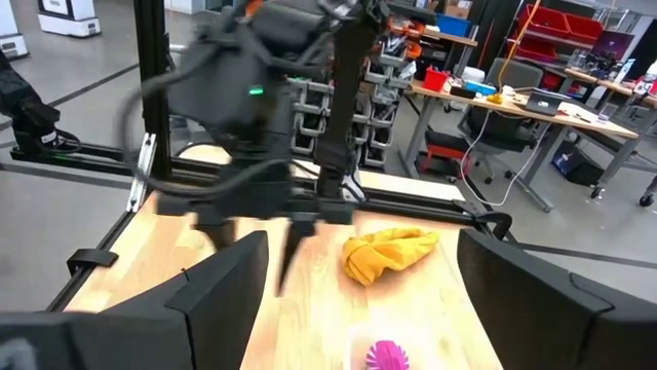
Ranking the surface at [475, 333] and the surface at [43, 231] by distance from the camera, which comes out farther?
The surface at [43, 231]
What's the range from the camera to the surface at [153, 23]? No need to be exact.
Roughly 53 cm
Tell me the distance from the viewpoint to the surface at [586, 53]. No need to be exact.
Roughly 373 cm
